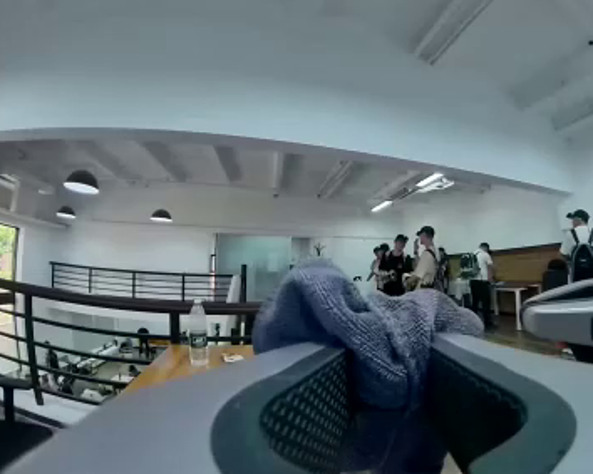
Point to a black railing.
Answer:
[64,305]

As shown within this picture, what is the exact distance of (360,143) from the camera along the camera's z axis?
189.3cm

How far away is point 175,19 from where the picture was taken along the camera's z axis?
1.853 metres

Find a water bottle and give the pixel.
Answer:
[196,330]

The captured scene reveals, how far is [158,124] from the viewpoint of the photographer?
173.7 centimetres

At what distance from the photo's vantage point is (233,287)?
20.139 ft

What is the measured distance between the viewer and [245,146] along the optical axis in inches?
76.38

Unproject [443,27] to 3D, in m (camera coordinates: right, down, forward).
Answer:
(1.248, -2.022, 1.653)

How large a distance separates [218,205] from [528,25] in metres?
7.033

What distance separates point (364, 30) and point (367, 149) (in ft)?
4.539

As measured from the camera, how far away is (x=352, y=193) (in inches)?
236.21

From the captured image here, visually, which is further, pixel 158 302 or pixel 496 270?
pixel 496 270

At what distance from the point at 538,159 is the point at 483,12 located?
2.011 metres

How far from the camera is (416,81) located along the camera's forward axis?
6.679ft

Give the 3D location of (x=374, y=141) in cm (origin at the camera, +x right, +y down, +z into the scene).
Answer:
(60.5, -78.5, 190.5)

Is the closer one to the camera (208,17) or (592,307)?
(592,307)

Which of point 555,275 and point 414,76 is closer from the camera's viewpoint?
point 414,76

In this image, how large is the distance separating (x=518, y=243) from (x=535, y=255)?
15.62 inches

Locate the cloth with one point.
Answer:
[371, 337]

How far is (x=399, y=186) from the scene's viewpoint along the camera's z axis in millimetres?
5059
